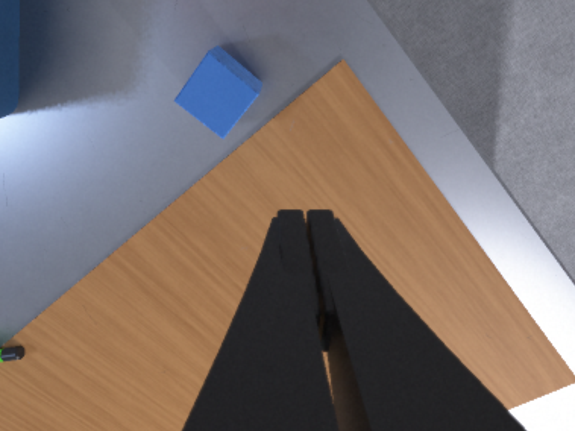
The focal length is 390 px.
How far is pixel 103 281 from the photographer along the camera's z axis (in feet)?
0.829

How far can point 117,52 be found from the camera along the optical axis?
0.614 ft

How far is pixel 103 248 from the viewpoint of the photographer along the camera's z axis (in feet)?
0.794

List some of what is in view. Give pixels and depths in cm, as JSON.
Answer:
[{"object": "block", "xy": [219, 91], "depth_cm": 17.1}]

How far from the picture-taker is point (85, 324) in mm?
270

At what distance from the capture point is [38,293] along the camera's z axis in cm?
25.9

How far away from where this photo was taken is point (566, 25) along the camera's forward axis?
3.111 feet

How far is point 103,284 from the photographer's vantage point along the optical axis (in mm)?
254

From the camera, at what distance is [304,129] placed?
0.675ft
